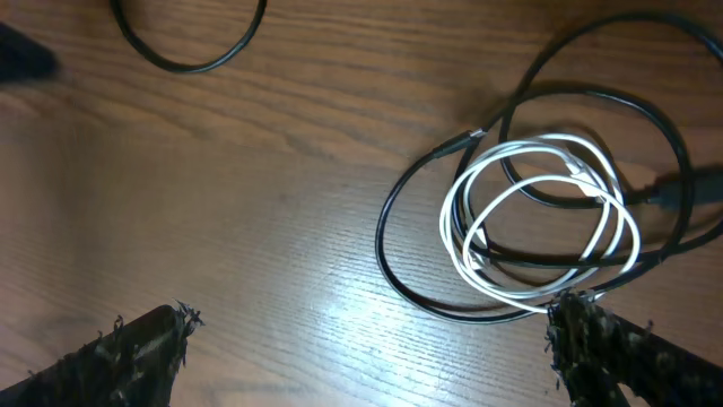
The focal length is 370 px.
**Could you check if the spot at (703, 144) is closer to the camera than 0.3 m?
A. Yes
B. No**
A.

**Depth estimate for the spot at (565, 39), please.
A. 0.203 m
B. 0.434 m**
A.

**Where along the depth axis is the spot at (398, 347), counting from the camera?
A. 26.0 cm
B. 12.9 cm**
A.

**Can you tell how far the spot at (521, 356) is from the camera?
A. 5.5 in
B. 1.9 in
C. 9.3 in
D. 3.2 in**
C.

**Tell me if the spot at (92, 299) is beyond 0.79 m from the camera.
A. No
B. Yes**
A.

